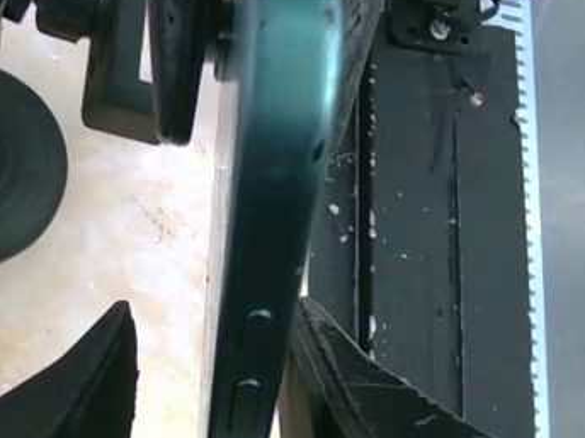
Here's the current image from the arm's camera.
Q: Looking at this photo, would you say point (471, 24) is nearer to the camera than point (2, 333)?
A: no
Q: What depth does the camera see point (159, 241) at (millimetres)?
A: 416
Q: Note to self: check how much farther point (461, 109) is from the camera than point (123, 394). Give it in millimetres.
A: 404
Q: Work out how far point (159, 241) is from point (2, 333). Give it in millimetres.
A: 99
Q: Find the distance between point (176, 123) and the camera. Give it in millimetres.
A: 96
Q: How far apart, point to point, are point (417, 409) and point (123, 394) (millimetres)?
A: 42
